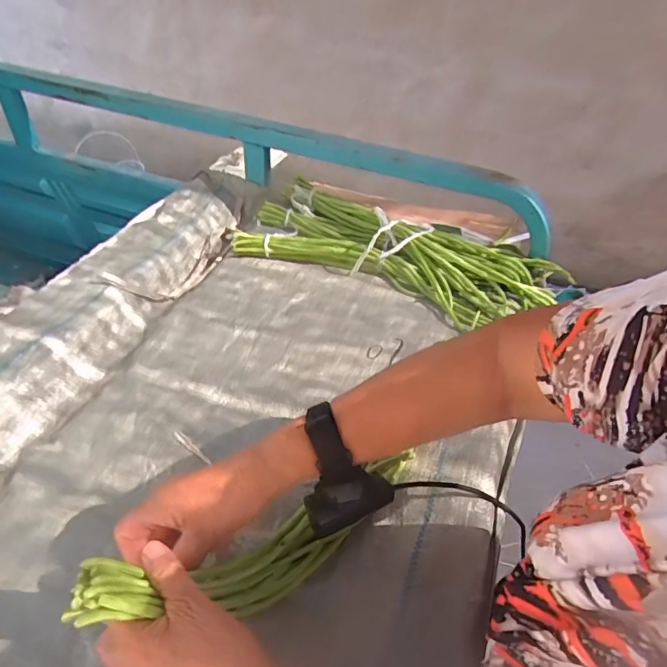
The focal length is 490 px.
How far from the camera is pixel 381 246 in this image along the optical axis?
30.52 inches

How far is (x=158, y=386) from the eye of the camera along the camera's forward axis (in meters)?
0.568

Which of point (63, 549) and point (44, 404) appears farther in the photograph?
point (44, 404)

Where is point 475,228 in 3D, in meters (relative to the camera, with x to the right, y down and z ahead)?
(0.253, -0.185, 0.872)

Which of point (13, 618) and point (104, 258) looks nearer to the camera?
point (13, 618)

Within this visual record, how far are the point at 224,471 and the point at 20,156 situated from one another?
3.294 ft

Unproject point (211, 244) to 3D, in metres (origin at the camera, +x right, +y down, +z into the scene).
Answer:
(-0.201, -0.146, 0.829)

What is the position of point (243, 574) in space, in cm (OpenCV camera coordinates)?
(-6.9, 18.6, 36.9)

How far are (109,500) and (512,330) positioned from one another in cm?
39.6

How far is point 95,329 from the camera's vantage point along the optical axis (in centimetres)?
63.2

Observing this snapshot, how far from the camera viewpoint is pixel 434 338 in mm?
635

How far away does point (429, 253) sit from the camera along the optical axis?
2.400 feet

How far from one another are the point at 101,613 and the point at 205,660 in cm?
6.6

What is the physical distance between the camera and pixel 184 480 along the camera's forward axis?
1.193ft

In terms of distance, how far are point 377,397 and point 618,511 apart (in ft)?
0.573

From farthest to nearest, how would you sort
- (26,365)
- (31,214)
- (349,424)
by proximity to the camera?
(31,214)
(26,365)
(349,424)

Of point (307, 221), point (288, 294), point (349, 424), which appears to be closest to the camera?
point (349, 424)

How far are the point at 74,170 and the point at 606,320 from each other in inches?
40.63

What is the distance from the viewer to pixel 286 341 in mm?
633

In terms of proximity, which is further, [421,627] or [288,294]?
[288,294]

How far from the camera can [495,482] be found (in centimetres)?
47.6

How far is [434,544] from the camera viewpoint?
0.424 meters

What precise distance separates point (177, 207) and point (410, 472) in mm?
598
